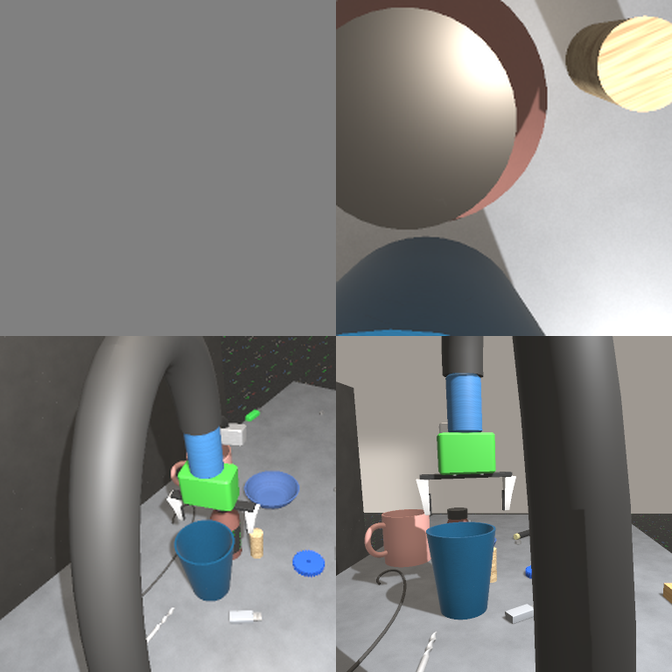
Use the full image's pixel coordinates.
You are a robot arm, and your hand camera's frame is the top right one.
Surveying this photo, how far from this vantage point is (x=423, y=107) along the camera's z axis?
9.8 cm

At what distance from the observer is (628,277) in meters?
0.228

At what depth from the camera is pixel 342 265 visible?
223 mm

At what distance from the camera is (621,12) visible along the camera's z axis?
0.215 metres

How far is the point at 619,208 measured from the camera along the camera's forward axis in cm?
22.5

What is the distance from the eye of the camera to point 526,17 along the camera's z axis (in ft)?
0.701

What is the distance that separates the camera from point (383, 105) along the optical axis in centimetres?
9.8
